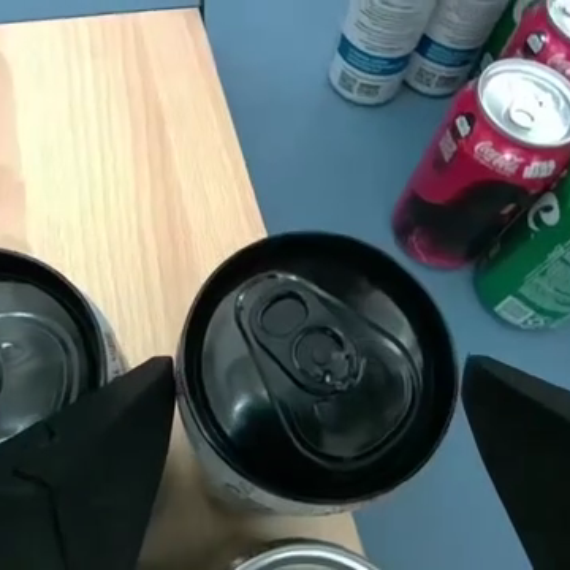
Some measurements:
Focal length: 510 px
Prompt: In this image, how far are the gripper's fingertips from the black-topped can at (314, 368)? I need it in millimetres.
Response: 15 millimetres.

